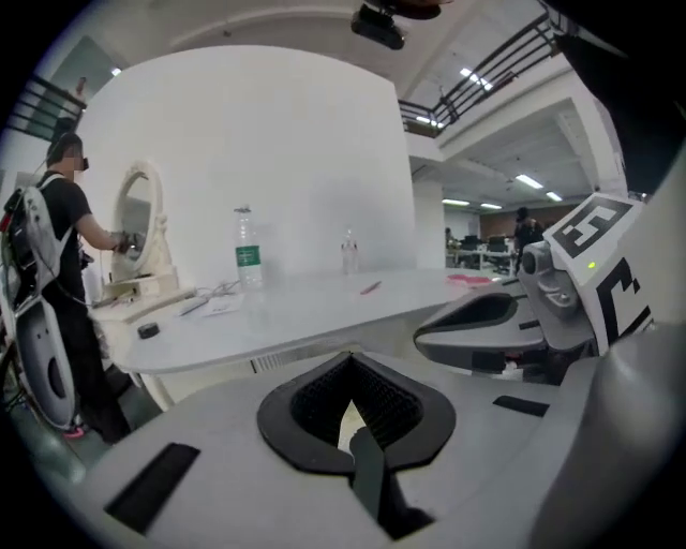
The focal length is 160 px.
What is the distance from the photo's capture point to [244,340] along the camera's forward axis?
8.22 inches

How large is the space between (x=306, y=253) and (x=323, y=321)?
1.679 feet

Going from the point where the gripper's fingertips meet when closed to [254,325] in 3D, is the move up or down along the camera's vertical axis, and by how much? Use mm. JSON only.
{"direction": "down", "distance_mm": 38}

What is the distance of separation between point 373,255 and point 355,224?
17.5 cm

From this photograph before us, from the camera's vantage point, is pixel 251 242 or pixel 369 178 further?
pixel 369 178

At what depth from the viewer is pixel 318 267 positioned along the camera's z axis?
74.3cm

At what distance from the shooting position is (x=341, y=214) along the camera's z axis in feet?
2.43

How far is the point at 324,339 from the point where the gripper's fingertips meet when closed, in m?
0.13

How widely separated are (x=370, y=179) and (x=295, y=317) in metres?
0.76

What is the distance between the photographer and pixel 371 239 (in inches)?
30.69

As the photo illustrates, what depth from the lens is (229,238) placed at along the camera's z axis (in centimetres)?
65.1

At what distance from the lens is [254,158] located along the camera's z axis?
0.63 meters

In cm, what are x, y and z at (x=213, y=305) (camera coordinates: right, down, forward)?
(-35.6, 8.4, 36.1)

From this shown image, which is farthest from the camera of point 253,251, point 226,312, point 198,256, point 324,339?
point 198,256

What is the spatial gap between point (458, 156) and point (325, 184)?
263.0cm

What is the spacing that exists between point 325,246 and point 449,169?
2892 mm

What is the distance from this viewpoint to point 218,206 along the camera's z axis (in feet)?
2.04

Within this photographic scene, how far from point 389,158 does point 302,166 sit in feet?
1.53

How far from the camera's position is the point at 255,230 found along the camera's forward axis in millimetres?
672

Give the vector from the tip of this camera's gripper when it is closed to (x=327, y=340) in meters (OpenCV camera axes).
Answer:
(-0.036, 0.044, 0.117)

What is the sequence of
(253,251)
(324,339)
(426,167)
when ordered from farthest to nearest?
1. (426,167)
2. (253,251)
3. (324,339)

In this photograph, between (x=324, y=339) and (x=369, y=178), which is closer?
(x=324, y=339)

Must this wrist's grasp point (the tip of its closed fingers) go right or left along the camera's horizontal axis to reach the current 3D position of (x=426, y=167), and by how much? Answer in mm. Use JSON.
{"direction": "right", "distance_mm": 1356}

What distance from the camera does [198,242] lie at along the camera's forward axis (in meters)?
0.62

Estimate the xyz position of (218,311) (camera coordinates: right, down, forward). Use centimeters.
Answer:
(-30.3, 8.9, 32.0)

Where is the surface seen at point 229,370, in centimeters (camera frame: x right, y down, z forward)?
(-18.5, 15.4, 20.3)
